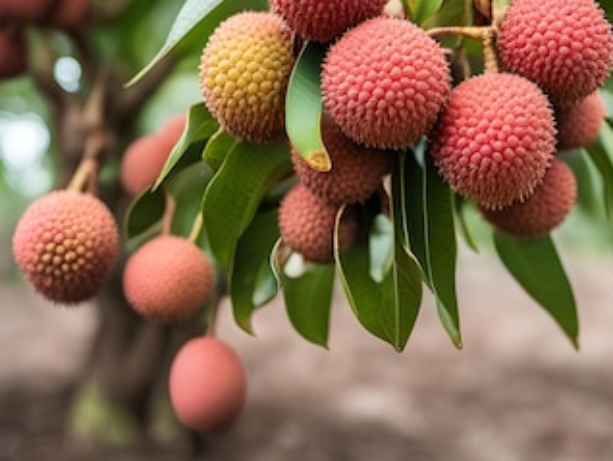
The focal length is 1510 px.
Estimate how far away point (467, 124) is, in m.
0.376
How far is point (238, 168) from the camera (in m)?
0.418
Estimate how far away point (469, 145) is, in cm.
37.5
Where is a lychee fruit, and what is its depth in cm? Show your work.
Pixel: (494, 139)
Edges: (477, 203), (511, 74)
Apparent size = √((511 − 477)² + (203 − 74)²) = 133 px
True size ≈ 3.3 cm
Depth = focal length × true size ÷ apparent size = 1510 × 3.3 ÷ 133 = 37.5 cm
